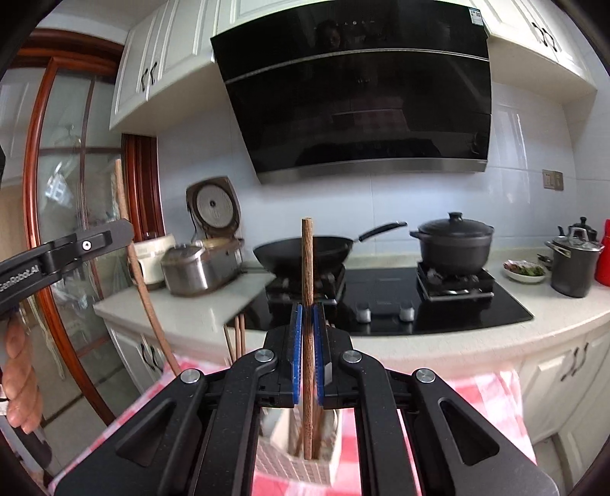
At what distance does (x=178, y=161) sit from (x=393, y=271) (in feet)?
3.960

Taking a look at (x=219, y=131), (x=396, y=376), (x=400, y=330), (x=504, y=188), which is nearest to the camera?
(x=396, y=376)

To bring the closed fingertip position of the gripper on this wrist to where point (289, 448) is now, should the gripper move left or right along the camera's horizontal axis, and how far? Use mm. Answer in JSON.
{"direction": "left", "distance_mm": 23}

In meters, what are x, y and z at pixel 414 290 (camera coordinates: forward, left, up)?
(0.642, -0.321, -0.114)

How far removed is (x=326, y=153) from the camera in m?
0.776

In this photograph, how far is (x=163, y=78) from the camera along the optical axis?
2.015 feet

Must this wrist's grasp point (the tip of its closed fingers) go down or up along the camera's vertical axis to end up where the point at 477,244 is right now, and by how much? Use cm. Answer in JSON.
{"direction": "up", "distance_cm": 5.6}

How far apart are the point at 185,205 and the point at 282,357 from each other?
50.56 inches

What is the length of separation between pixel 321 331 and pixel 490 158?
1078 millimetres

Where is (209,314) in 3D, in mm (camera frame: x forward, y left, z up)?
(645, 291, -185)

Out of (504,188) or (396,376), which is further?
(504,188)

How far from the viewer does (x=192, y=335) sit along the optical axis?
20.87 inches

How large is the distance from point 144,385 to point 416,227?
1.413 meters

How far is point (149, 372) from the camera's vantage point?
2.317 ft

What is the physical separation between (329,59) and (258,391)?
789 millimetres

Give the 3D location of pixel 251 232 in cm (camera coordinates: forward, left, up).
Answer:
(107.3, 25.4, 9.2)

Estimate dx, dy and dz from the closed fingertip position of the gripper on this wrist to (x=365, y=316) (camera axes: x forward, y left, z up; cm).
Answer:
(37.5, -13.0, -10.6)

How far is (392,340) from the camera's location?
43.6 centimetres

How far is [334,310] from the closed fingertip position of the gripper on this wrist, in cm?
49.2

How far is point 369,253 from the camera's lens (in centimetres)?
95.7

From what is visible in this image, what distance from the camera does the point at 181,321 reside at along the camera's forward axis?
0.605m

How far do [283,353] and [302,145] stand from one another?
0.799 meters

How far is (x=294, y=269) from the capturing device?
63.8 centimetres

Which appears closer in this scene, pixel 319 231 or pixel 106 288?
pixel 319 231

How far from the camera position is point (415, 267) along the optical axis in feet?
2.722

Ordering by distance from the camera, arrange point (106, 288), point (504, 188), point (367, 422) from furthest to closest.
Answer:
1. point (106, 288)
2. point (504, 188)
3. point (367, 422)

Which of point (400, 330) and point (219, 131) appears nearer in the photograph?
point (400, 330)
